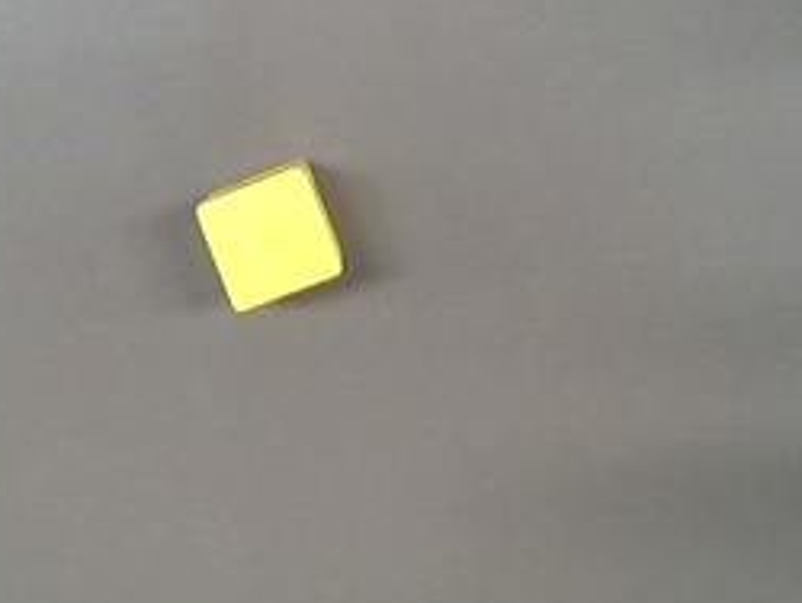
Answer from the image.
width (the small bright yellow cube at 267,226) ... 5.2 cm
